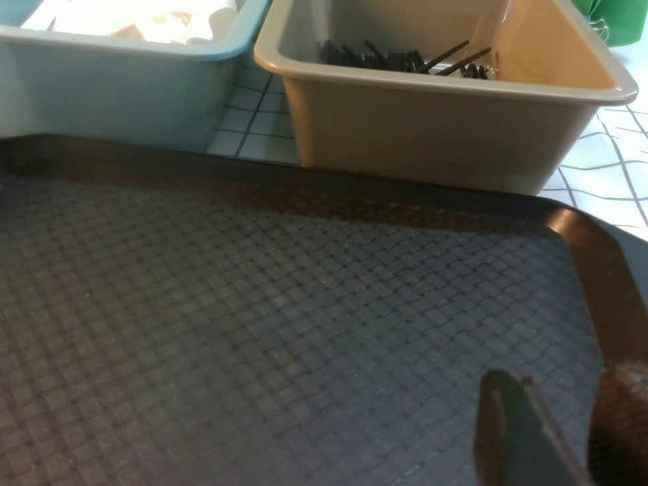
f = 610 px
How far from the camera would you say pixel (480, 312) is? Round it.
33 cm
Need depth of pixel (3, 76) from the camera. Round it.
40 cm
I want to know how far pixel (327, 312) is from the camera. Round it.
32 cm
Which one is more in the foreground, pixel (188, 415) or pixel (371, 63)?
pixel (188, 415)
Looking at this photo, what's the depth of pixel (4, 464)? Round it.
25 cm
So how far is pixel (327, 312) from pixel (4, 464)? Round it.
16 cm
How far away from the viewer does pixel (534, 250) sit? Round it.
38 cm
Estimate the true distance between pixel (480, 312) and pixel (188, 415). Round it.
16 cm
